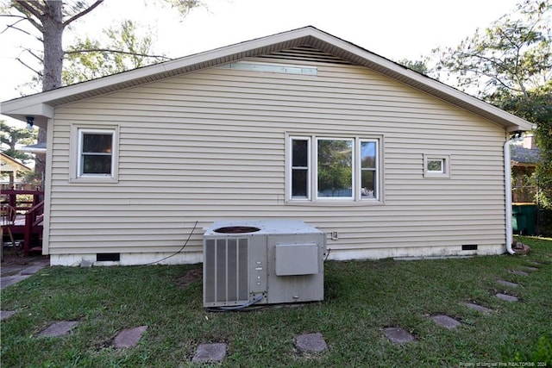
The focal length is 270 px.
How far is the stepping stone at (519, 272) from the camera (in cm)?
448.8
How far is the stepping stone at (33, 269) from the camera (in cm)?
432.2
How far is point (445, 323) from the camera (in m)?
2.807
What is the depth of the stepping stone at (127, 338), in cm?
243.8
